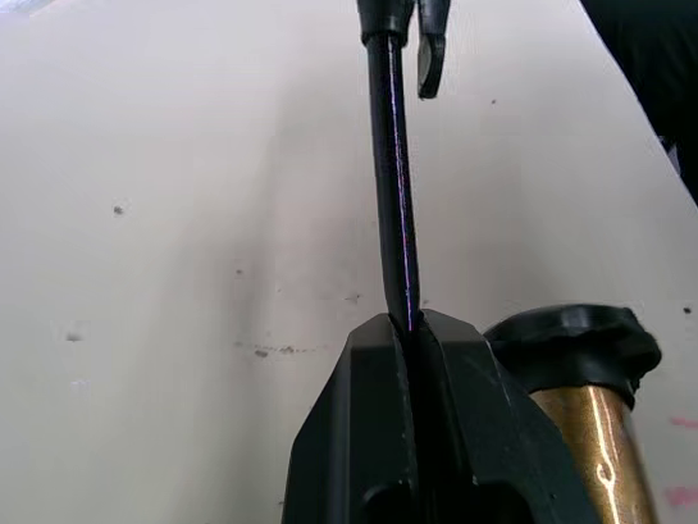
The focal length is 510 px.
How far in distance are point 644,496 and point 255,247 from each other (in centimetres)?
14.5

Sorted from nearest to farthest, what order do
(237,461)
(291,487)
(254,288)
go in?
1. (291,487)
2. (237,461)
3. (254,288)

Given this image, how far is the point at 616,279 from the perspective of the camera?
17.3 cm

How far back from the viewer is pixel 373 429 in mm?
61

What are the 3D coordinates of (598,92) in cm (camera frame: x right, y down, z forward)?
(12.8, -8.7, 25.7)

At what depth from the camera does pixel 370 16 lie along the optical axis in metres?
0.098

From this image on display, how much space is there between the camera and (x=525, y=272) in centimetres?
17.7

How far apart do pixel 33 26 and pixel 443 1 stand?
39.4cm

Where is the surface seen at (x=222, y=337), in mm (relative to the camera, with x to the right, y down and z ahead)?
(-41, 25, 167)

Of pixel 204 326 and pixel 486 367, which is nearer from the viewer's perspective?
pixel 486 367

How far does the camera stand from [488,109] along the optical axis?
0.250 meters

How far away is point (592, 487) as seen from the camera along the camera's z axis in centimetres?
9.8

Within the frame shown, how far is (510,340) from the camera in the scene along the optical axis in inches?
4.60

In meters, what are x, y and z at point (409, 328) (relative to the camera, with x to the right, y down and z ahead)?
(0.011, 0.012, 0.089)

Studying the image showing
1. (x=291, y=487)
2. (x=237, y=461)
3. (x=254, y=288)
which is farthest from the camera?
(x=254, y=288)

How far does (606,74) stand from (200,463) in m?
0.271

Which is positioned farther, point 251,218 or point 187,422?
point 251,218

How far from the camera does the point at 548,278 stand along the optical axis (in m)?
0.174

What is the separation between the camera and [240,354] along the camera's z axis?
161 mm

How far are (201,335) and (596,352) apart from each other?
0.118 meters

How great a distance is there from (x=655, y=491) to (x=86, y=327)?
178mm

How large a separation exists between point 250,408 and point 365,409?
0.092m
